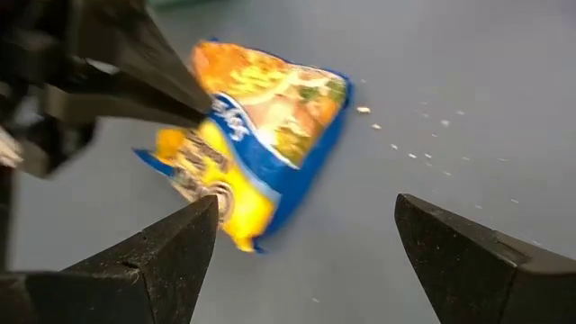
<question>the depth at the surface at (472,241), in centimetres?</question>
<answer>7.0 cm</answer>
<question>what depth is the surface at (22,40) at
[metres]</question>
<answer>0.142 m</answer>
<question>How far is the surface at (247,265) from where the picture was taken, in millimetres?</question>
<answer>172 mm</answer>
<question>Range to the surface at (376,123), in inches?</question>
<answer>6.4 in</answer>
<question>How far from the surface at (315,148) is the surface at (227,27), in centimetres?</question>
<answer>15.4 cm</answer>
